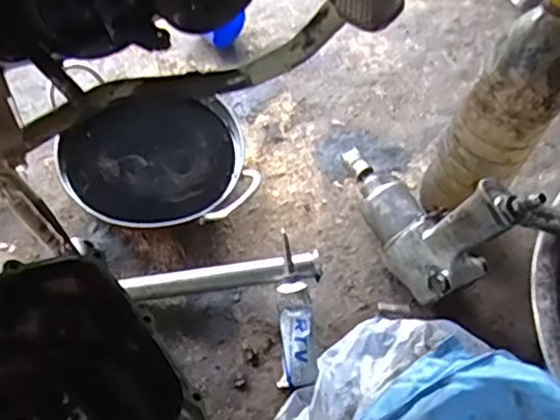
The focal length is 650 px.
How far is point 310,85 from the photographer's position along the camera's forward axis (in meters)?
0.888

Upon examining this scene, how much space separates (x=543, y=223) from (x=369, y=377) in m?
0.224

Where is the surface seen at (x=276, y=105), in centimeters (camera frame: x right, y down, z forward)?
(-0.4, -14.1, 86.7)

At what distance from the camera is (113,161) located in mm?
751

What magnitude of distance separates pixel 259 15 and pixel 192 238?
1.241ft

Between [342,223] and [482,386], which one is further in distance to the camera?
[342,223]

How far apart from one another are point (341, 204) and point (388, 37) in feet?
0.975

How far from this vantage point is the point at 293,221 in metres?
0.783

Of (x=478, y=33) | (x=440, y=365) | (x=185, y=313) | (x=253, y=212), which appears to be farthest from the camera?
(x=478, y=33)

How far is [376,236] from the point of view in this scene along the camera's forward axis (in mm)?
759

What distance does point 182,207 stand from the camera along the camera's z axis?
75.2 cm

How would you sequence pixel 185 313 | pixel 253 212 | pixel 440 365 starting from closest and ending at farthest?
pixel 440 365 → pixel 185 313 → pixel 253 212

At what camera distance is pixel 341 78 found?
2.956 ft

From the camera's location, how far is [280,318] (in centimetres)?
68.3

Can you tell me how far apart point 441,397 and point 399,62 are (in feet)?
1.733

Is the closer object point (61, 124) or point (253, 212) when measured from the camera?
point (61, 124)

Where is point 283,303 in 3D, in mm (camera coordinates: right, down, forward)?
(3, 98, 678)

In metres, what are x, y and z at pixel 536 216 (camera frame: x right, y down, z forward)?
(0.245, 0.006, 0.634)

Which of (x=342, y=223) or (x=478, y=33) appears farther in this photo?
(x=478, y=33)

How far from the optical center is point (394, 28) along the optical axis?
95.7 centimetres

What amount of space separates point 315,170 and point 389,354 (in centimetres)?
28.2

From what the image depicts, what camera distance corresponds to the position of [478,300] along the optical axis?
2.467ft

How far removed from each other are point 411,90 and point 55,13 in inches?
22.17
